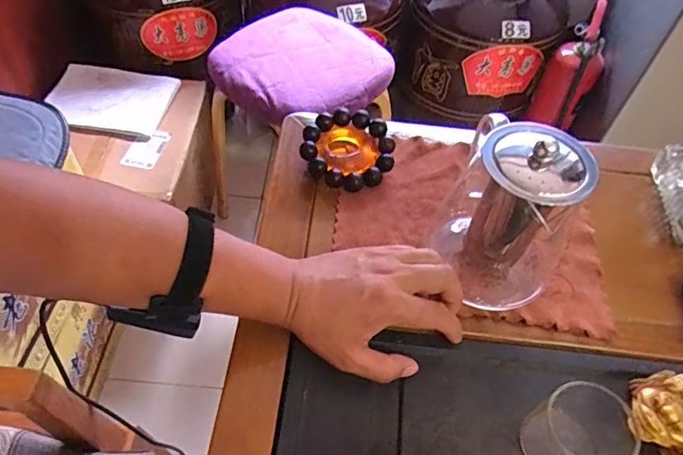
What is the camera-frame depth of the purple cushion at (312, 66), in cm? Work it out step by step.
Edge pixels: (211, 82), (388, 51)
Actual size across the view ~ 36.2 cm
Apparent size = sqrt((388 - 211)**2 + (82 - 51)**2) = 180 px
Focal length ~ 490 px
Depth = focal length * actual size / apparent size = 490 * 36.2 / 180 = 98.5 cm
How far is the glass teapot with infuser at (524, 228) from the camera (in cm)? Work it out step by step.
Edge pixels: (550, 126), (470, 307)
Actual size across the view ~ 16.5 cm
Apparent size = sqrt((550 - 470)**2 + (307 - 126)**2) = 198 px
Depth = focal length * actual size / apparent size = 490 * 16.5 / 198 = 40.8 cm
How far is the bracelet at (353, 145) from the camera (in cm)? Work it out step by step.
Edge pixels: (299, 149), (395, 149)
Actual size across the view ~ 9.8 cm
Apparent size = 395 - 299 = 96 px
Depth = focal length * actual size / apparent size = 490 * 9.8 / 96 = 50.0 cm
